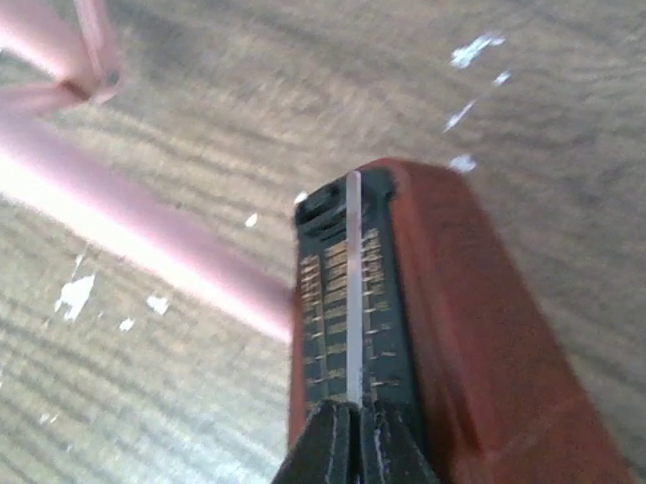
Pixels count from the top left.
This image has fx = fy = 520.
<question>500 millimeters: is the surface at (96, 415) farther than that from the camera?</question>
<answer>no</answer>
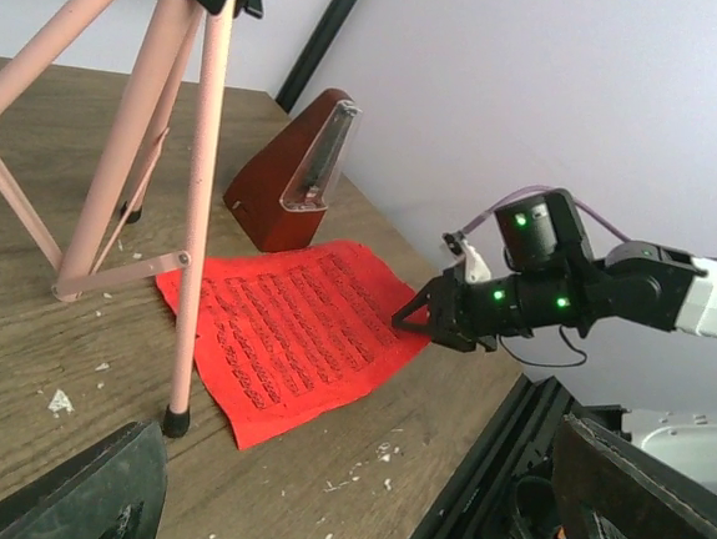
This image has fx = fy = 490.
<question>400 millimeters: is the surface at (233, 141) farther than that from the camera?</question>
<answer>yes</answer>
